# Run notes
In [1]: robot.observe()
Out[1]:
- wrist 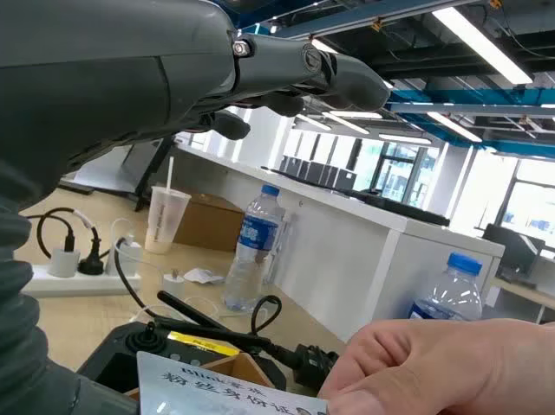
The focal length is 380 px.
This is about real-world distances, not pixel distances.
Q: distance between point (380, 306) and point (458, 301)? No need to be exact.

7cm

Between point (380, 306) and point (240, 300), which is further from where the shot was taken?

point (240, 300)

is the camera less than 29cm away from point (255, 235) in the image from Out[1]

no

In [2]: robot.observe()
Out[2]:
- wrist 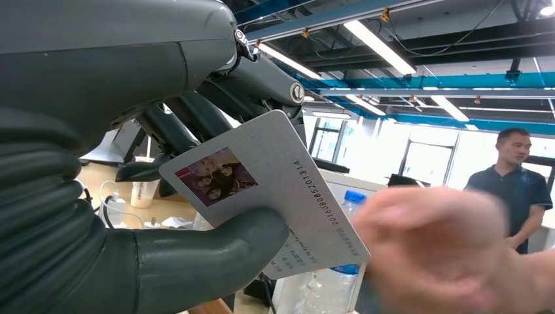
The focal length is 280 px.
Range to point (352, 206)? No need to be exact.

38cm

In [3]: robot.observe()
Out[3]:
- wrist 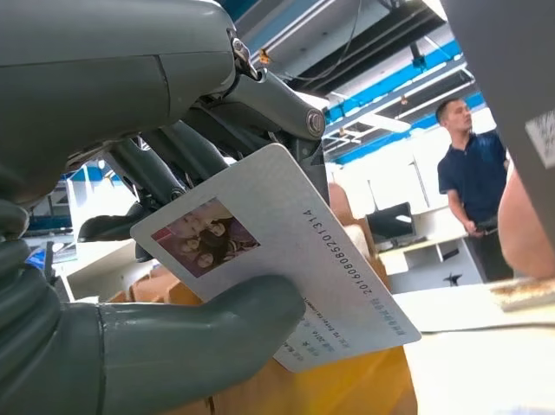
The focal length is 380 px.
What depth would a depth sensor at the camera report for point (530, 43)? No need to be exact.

18cm

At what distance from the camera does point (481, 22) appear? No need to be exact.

18cm

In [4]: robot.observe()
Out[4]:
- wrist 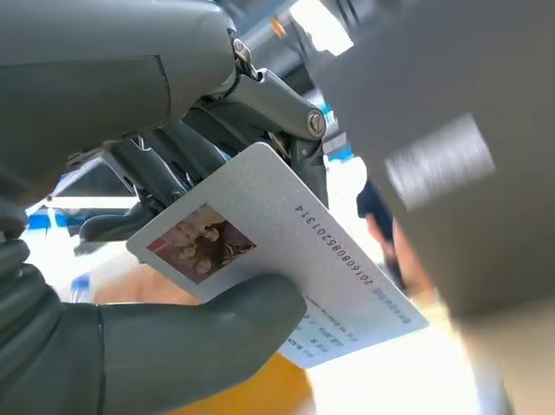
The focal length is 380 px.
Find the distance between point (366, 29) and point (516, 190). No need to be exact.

14cm

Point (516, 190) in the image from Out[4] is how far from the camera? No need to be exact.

24cm

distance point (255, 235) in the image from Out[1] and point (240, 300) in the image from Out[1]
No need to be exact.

11cm

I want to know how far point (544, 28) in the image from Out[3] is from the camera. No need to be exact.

17cm

